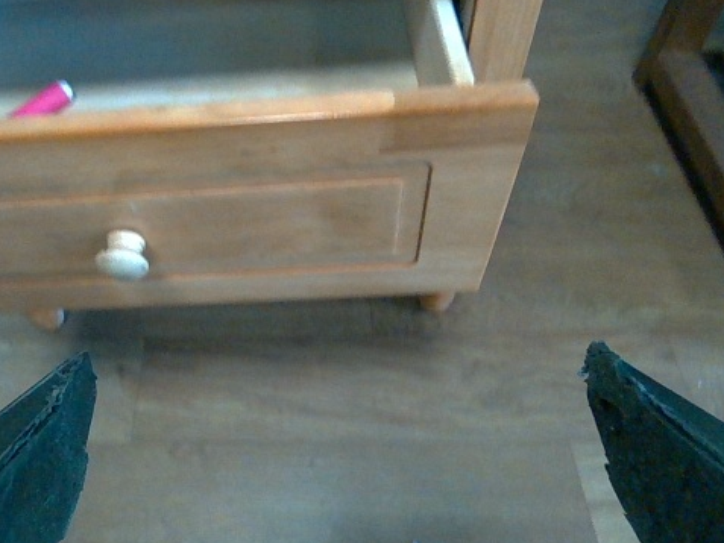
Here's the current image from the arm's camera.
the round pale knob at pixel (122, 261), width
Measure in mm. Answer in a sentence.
A grasp on the round pale knob at pixel (122, 261) requires a jaw opening of about 22 mm.
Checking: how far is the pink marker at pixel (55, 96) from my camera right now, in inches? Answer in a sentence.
The pink marker at pixel (55, 96) has a depth from the camera of 16.5 in.
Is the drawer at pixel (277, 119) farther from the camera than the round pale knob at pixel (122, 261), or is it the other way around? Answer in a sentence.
Of the two, the drawer at pixel (277, 119) and the round pale knob at pixel (122, 261), the farther is the round pale knob.
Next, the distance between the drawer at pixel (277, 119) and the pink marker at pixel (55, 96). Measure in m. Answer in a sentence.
A straight line from the drawer at pixel (277, 119) to the pink marker at pixel (55, 96) would be 0.238 m long.
